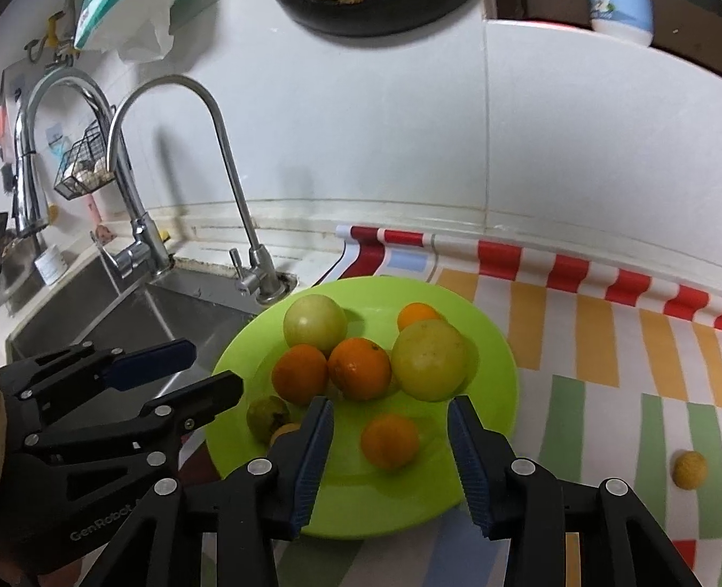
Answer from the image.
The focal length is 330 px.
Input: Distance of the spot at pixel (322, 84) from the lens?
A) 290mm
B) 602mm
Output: A
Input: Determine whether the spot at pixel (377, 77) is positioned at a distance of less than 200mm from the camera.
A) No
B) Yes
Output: A
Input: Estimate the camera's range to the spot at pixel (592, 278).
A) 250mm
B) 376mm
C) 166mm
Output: A
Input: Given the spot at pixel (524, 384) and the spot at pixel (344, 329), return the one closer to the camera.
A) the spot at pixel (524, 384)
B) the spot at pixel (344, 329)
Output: A
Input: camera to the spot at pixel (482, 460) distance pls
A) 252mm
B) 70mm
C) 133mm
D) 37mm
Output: B
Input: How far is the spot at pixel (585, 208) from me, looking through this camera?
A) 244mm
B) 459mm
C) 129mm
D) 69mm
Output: A
